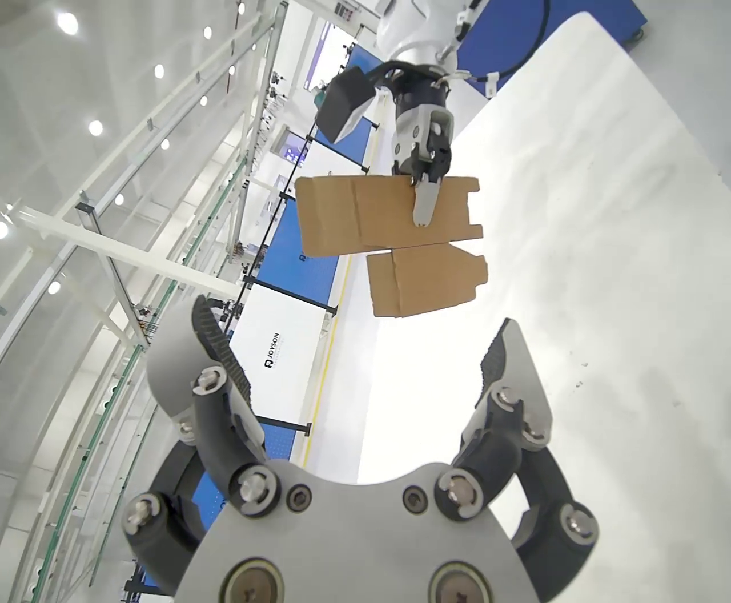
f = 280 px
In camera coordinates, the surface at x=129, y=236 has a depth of 4.49 metres.
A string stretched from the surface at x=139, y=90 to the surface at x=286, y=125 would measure 2.75 metres.
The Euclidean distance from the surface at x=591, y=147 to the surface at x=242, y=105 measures 7.66 metres.
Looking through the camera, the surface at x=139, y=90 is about 3.89 metres away.
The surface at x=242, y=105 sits 5.94 metres from the camera.
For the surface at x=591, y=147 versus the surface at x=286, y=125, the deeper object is the surface at x=286, y=125.
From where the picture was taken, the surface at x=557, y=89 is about 0.41 metres away.
